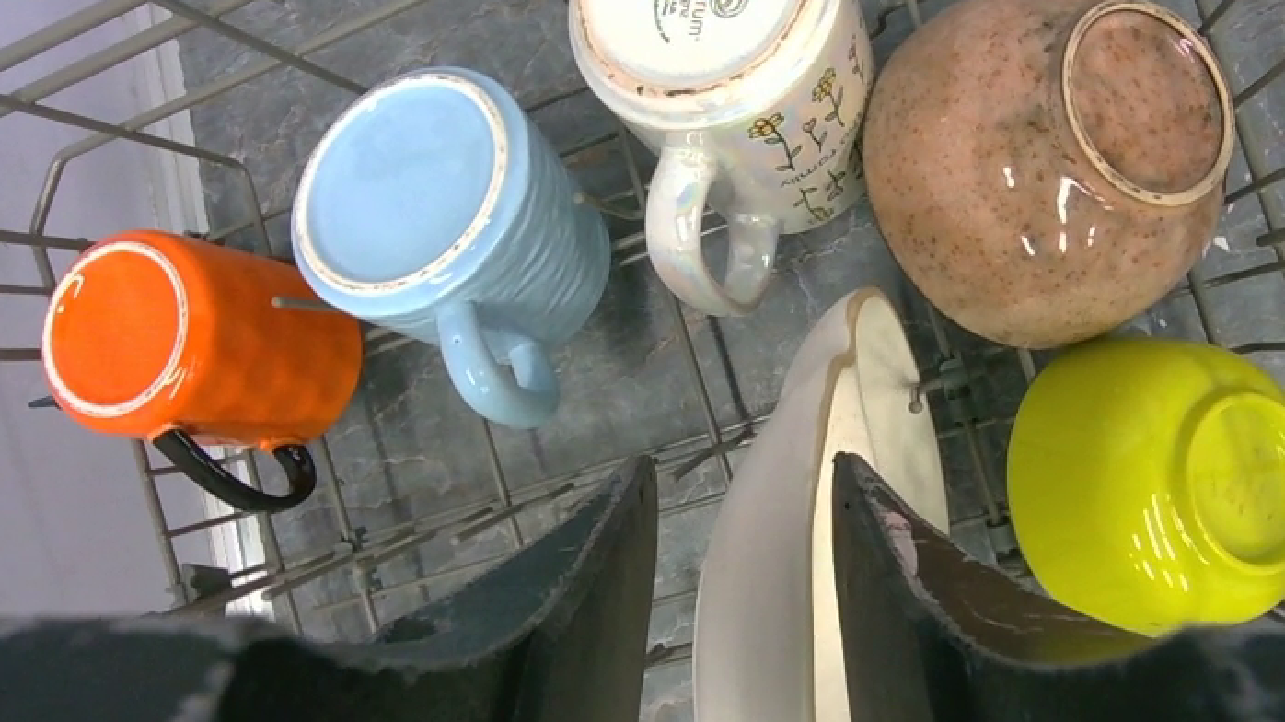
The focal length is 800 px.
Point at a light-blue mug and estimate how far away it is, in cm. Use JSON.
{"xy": [450, 240], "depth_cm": 27.6}
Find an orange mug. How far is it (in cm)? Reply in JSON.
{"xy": [190, 365], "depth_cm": 30.0}
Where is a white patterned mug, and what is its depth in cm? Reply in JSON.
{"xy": [720, 39], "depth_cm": 22.7}
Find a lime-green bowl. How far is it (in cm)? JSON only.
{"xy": [1160, 461], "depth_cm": 24.6}
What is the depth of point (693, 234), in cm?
24.7
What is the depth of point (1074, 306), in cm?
25.3
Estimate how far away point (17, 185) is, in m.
0.415
